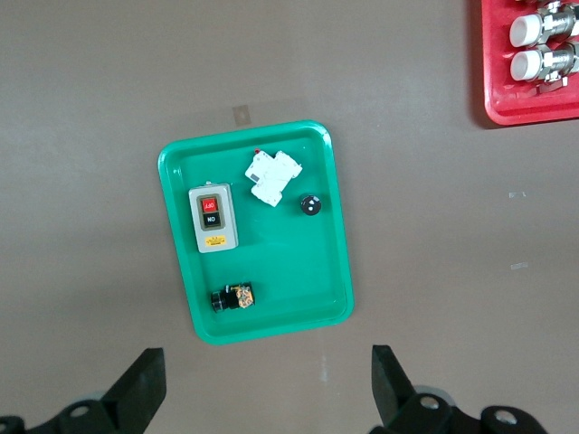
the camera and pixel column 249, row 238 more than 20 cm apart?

Yes

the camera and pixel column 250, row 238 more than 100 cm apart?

No

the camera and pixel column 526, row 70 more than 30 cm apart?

Yes

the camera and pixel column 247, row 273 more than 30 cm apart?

Yes

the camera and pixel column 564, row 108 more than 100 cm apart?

No

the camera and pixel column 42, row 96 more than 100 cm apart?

No

